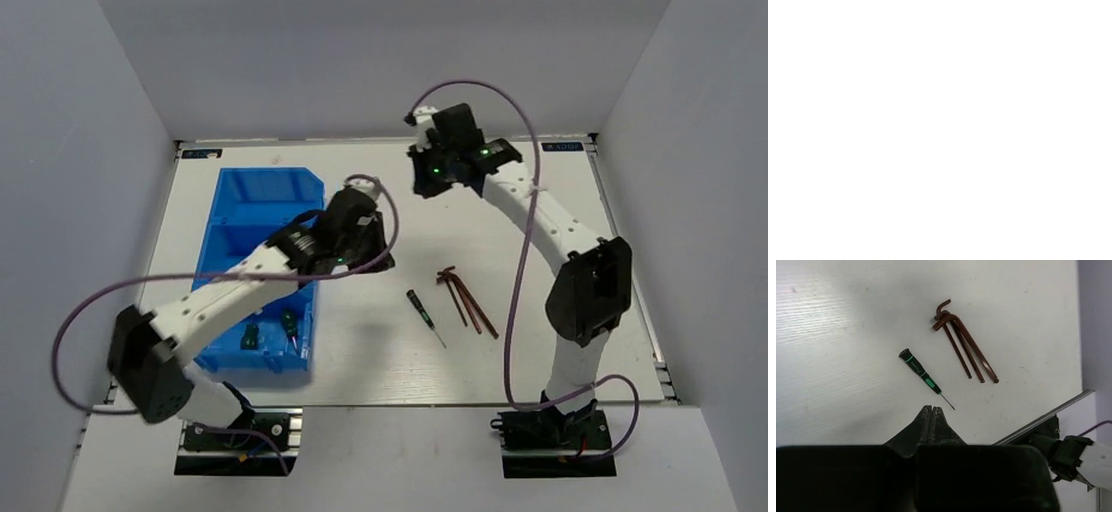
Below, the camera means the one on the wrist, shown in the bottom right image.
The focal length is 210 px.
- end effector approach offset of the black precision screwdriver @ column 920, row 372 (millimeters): 150
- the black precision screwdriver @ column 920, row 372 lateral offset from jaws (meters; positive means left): 0.027
